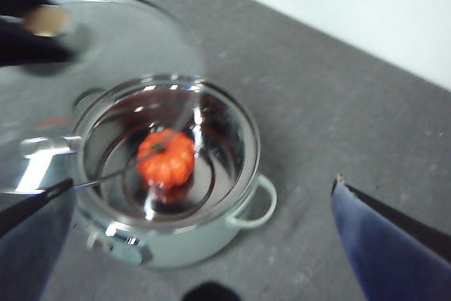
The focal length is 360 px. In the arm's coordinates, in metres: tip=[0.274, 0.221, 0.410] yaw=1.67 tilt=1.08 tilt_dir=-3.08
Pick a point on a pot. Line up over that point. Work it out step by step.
Pot: at (183, 237)
Where the gripper would land: below the picture
Error right in the picture ≈ -0.003 m
Error up in the picture ≈ 0.094 m
Picture right, in the arm's axes = (cos(yaw), sin(yaw)) = (cos(1.67), sin(1.67)) = (-0.099, 0.995)
Picture up, in the arm's axes = (-sin(yaw), cos(yaw)) = (-0.995, -0.099)
Move = error right · picture right + error up · picture up = -0.003 · (-0.099, 0.995) + 0.094 · (-0.995, -0.099) = (-0.093, -0.012) m
Goal = tip + move = (0.274, 0.221) + (-0.093, -0.012) = (0.181, 0.209) m
Length of the move = √((-0.093)² + (-0.012)²) = 0.094 m
Lined up to begin with (within 0.02 m)? 0.094 ≥ 0.02, so no
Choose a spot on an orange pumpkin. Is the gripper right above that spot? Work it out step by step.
Orange pumpkin: at (166, 159)
Where the gripper would land: below the picture
Error right in the picture ≈ -0.029 m
Error up in the picture ≈ 0.196 m
Picture right, in the arm's axes = (cos(yaw), sin(yaw)) = (cos(1.67), sin(1.67)) = (-0.099, 0.995)
Picture up, in the arm's axes = (-sin(yaw), cos(yaw)) = (-0.995, -0.099)
Move = error right · picture right + error up · picture up = -0.029 · (-0.099, 0.995) + 0.196 · (-0.995, -0.099) = (-0.192, -0.048) m
Goal = tip + move = (0.274, 0.221) + (-0.192, -0.048) = (0.082, 0.173) m
Length of the move = √((-0.192)² + (-0.048)²) = 0.198 m
Lined up (within 0.02 m)? 0.198 ≥ 0.02, so no
